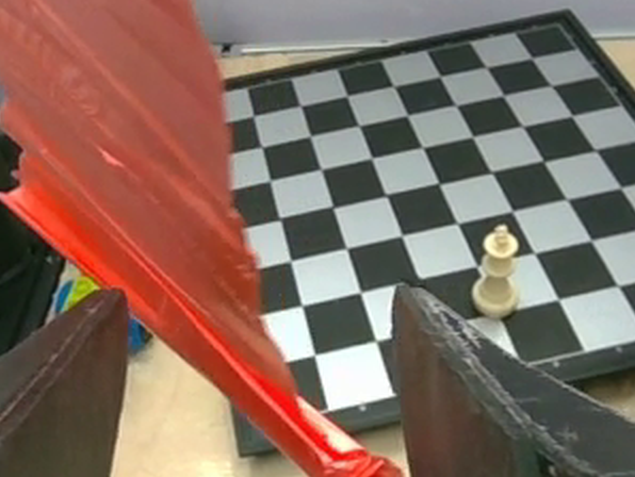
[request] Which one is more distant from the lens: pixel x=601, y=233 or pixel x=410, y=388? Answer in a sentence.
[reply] Of the two, pixel x=601, y=233 and pixel x=410, y=388, the farther is pixel x=601, y=233.
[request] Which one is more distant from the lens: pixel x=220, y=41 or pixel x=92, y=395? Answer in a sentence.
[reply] Of the two, pixel x=220, y=41 and pixel x=92, y=395, the farther is pixel x=220, y=41.
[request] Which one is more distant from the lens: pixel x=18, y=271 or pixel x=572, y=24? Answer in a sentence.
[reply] Of the two, pixel x=18, y=271 and pixel x=572, y=24, the farther is pixel x=572, y=24.
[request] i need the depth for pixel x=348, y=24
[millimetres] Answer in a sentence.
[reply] Pixel x=348, y=24 lies at roughly 735 mm from the camera.
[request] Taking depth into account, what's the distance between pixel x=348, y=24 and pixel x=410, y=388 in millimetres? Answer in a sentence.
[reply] Pixel x=348, y=24 and pixel x=410, y=388 sit about 634 mm from each other.
